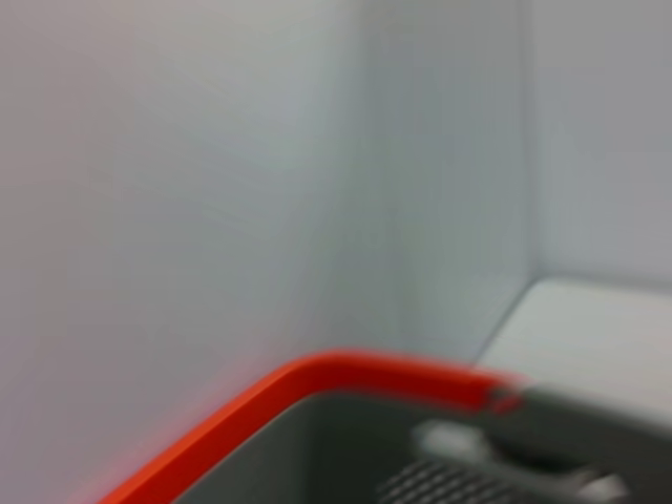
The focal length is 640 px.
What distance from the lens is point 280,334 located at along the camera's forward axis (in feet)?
1.312

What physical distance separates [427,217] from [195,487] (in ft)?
1.024

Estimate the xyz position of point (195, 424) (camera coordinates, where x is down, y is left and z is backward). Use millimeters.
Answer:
(90, 71, -345)

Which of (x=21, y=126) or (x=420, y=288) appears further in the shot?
(x=420, y=288)

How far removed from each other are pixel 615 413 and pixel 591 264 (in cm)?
57.3

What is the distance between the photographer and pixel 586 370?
0.660 m

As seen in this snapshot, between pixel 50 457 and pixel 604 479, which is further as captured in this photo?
pixel 604 479

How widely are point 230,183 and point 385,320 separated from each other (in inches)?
8.22

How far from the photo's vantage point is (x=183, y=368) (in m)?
0.335

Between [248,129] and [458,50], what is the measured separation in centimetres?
29.7

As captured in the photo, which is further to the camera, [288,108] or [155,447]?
[288,108]

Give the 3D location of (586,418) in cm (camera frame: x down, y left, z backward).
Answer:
(8.1, -12.8, -32.1)

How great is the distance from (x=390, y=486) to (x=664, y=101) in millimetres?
554

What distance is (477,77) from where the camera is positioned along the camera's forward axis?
2.038 ft

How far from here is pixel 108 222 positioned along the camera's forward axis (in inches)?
11.43

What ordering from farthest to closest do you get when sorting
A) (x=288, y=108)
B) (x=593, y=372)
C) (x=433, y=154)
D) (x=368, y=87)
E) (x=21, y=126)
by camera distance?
(x=593, y=372)
(x=433, y=154)
(x=368, y=87)
(x=288, y=108)
(x=21, y=126)

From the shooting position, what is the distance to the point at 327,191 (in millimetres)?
428

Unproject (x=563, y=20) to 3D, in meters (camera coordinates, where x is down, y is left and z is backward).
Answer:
(-0.269, -0.266, -0.735)

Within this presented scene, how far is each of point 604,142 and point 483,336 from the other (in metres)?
0.285

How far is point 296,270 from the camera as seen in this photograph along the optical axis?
0.408 m

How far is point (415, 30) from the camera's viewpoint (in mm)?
511

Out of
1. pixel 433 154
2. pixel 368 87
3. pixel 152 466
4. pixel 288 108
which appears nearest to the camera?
pixel 152 466

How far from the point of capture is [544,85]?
0.775 m
